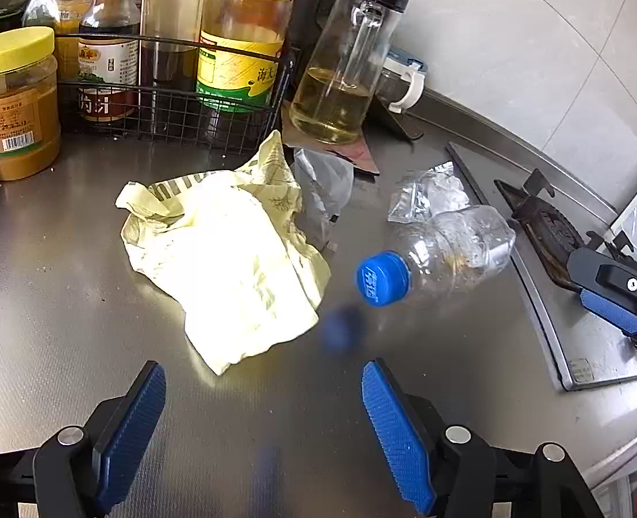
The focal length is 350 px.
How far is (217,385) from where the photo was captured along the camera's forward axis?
0.535ft

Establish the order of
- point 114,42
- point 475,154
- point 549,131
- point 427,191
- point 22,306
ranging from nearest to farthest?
point 22,306
point 114,42
point 427,191
point 475,154
point 549,131

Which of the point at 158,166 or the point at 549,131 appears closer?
the point at 158,166

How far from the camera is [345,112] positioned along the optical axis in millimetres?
338

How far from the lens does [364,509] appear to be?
0.474 ft

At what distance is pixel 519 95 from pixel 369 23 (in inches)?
18.22

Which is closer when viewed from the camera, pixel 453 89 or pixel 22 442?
pixel 22 442

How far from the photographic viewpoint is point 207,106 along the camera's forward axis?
26.0cm

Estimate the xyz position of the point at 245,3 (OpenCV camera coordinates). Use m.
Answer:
(-0.044, -0.183, 0.200)

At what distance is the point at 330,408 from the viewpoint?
177 millimetres

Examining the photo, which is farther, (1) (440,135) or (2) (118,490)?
(1) (440,135)

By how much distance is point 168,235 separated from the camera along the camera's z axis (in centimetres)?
17.6

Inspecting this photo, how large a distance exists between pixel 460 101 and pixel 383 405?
0.625 metres

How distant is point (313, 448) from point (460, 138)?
594 mm

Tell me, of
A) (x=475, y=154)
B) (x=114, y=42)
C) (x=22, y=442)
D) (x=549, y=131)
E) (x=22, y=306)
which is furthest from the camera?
(x=549, y=131)

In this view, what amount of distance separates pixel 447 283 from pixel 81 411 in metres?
0.226

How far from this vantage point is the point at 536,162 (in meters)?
0.648

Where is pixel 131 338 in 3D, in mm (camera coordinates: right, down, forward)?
(-95, 41, 160)

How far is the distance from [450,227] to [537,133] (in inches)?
23.31

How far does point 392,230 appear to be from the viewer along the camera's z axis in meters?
0.305

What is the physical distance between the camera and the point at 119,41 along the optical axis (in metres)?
0.202

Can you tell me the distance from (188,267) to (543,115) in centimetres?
74.8

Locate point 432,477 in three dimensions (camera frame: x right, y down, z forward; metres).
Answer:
(0.027, 0.048, 0.066)
